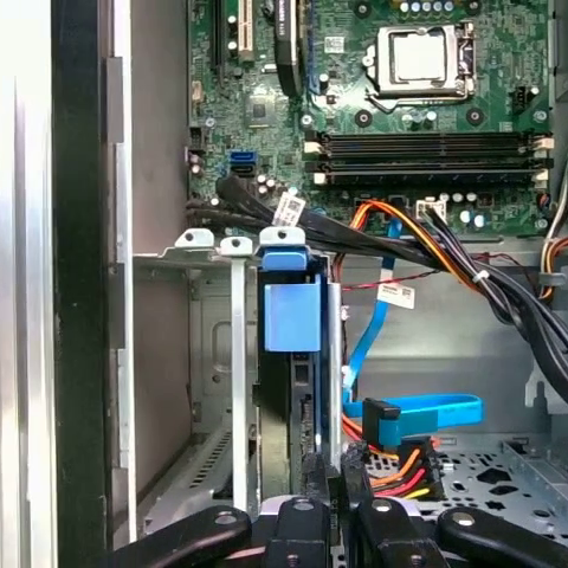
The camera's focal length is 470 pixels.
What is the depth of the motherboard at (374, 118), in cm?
31.6
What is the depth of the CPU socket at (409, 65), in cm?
31.6
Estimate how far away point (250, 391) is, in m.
0.191
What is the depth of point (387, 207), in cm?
28.0
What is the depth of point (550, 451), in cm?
31.4
